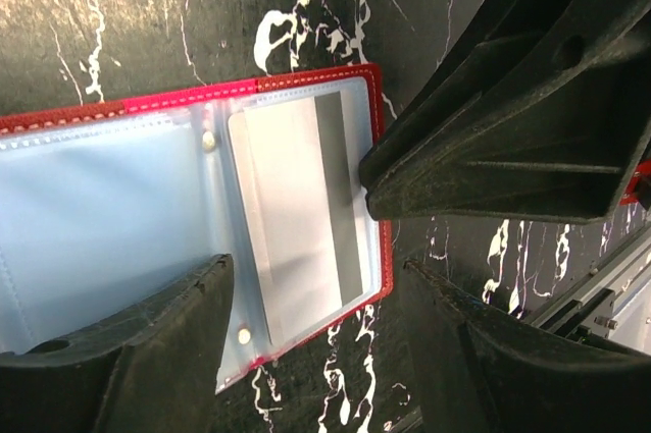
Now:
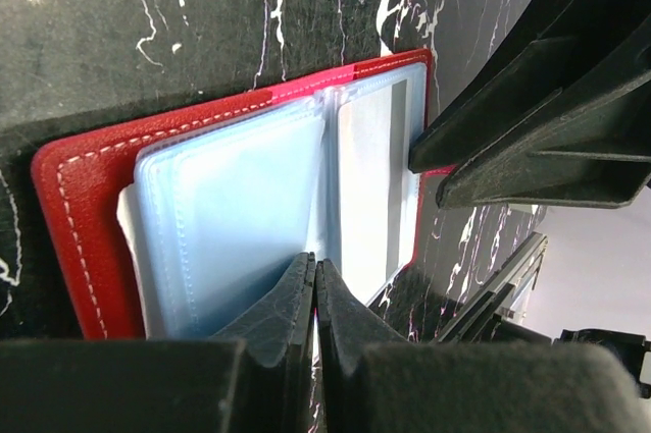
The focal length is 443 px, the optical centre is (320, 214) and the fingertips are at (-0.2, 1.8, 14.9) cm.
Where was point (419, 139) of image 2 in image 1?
[366, 155]
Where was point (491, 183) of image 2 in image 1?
[420, 195]
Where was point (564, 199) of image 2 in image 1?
[518, 212]
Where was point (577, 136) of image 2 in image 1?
[518, 143]
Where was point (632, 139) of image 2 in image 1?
[599, 144]
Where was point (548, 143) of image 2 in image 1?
[480, 152]
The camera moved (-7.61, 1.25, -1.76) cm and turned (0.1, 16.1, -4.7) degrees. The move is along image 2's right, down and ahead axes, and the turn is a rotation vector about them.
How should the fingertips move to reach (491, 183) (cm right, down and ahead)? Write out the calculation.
Same point in image 1: (420, 195)
Lens distortion: small
Corrected for the turn = (420, 195) rotated by (-0.1, -16.1, 4.7) degrees = (295, 199)
Parallax in x = 295 - 491 = -196 px
Pixels from centre = 295 - 320 = -25 px
Depth = (focal length * move right - pixels from centre * move ahead) / parallax = (443 * (-7.61) - (-25) * (-1.76)) / (-196) = (-3371.23 - 44) / (-196) = -3415.23 / (-196) = 17.4 cm
Right of the camera = (x - centre x) * depth / focal length = (491 - 320) * 17.4 / 443 = 6.7 cm
Down from the camera = (y - centre y) * depth / focal length = (183 - 214) * 17.4 / 443 = -1.2 cm
From the fingertips = (right, down, depth) - fingertips = (6.7, -1.2, 17.4) - (-0.2, 1.8, 14.9) = (6.9, -3.0, 2.5) cm
Is that point where the fingertips would close? no
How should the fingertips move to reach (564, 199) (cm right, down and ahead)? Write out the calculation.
Same point in image 1: (518, 212)
Lens distortion: small
Corrected for the turn = (518, 212) rotated by (-0.1, -16.1, 4.7) degrees = (382, 223)
Parallax in x = 382 - 564 = -182 px
Pixels from centre = 382 - 320 = 62 px
Depth = (focal length * move right - pixels from centre * move ahead) / parallax = (443 * (-7.61) - 62 * (-1.76)) / (-182) = (-3371.23 - (-109.12)) / (-182) = -3262.11 / (-182) = 17.9 cm
Right of the camera = (x - centre x) * depth / focal length = (564 - 320) * 17.9 / 443 = 9.9 cm
Down from the camera = (y - centre y) * depth / focal length = (199 - 214) * 17.9 / 443 = -0.6 cm
From the fingertips = (right, down, depth) - fingertips = (9.9, -0.6, 17.9) - (-0.2, 1.8, 14.9) = (10.1, -2.4, 3.0) cm
Is that point where the fingertips would close? no
